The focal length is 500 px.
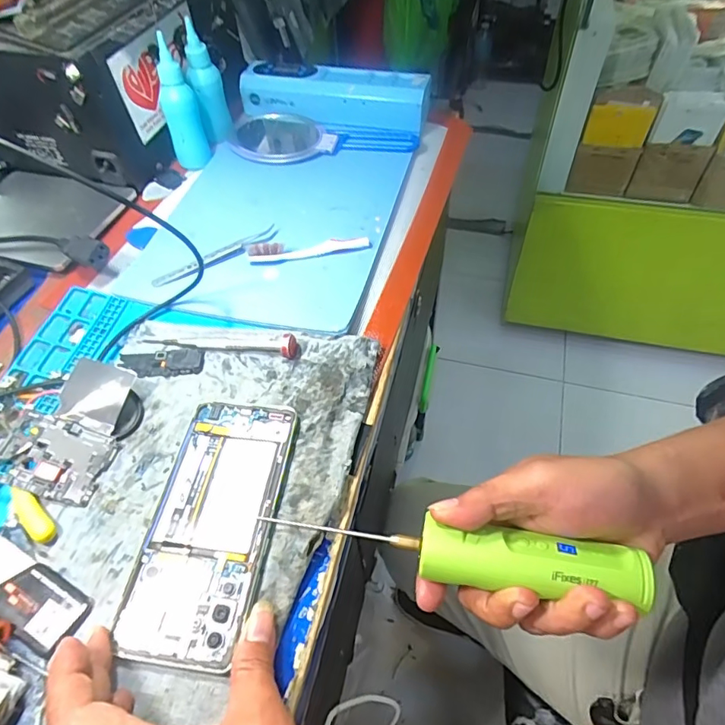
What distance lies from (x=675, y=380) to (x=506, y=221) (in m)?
0.740

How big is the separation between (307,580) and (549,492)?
0.486ft

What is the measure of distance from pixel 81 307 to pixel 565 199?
3.193 ft

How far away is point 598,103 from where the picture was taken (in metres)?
0.913

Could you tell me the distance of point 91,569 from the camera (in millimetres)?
296

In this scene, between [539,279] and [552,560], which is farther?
[539,279]

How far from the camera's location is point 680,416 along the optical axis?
4.360 ft

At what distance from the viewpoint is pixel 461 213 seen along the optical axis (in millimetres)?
1704

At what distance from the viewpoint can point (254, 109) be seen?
0.571 meters

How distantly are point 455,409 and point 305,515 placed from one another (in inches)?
46.04

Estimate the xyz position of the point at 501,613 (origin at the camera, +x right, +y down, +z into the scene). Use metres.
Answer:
(0.073, 0.133, 0.264)

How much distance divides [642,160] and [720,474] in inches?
35.49

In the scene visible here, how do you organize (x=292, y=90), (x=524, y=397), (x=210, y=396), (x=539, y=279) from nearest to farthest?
(x=210, y=396), (x=292, y=90), (x=539, y=279), (x=524, y=397)

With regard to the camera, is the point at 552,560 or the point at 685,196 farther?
the point at 685,196

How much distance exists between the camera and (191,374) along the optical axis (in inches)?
14.70

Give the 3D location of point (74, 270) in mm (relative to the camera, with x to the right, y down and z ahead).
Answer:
(-256, -82, 443)

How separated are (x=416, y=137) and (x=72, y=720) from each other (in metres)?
0.544

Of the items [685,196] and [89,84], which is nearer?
[89,84]

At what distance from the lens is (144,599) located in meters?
0.279

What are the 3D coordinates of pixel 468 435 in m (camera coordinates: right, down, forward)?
(0.311, 0.215, 1.464)

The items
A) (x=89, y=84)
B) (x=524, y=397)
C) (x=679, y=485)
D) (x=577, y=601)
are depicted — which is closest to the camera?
(x=577, y=601)

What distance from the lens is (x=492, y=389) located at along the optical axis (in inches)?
54.87

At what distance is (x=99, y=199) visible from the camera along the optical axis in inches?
20.21
